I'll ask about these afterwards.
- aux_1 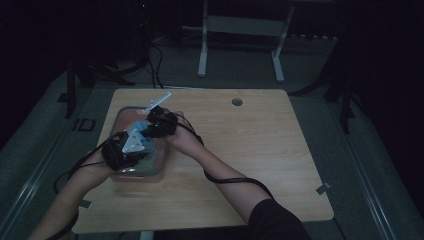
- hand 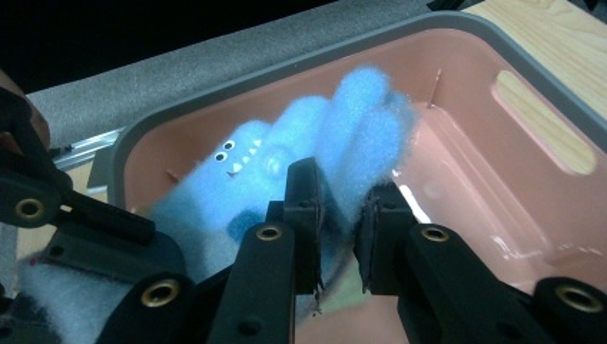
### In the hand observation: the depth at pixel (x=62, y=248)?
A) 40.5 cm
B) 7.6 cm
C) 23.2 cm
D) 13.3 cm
B

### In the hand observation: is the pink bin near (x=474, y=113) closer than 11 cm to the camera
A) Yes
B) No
B

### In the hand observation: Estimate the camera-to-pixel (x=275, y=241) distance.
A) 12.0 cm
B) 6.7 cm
B

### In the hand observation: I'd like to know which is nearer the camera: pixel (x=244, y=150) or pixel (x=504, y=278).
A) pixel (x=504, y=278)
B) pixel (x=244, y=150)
B

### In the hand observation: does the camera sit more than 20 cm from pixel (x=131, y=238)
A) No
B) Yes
A

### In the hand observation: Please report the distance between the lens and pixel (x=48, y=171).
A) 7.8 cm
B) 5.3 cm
A

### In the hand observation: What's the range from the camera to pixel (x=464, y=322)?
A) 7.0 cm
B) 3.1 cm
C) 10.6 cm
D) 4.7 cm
D

